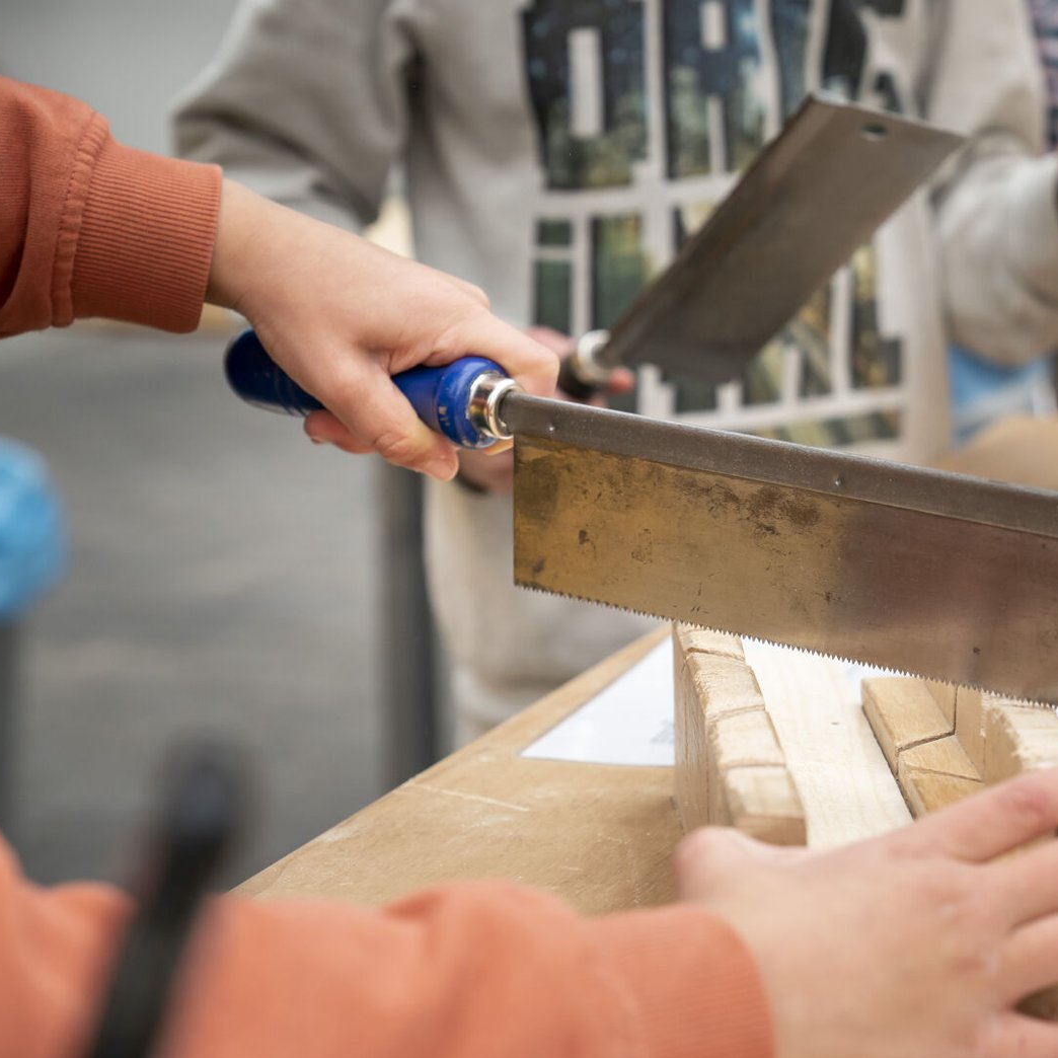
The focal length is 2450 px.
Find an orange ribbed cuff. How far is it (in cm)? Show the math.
Position in the image: (146, 240)
Opposite edges: (132, 322), (159, 156)
Size in the image = √((159 − 132)² + (322 − 156)²) = 168 px
Real size ≈ 6.2 cm
Depth = focal length × real size / size in the image = 2450 × 6.2 / 168 = 90.4 cm
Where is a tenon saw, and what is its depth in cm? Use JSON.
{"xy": [833, 507], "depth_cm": 85.2}
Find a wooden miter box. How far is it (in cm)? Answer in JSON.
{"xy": [856, 764], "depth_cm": 85.8}
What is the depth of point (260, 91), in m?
1.263
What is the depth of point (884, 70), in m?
1.357
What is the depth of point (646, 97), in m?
1.277
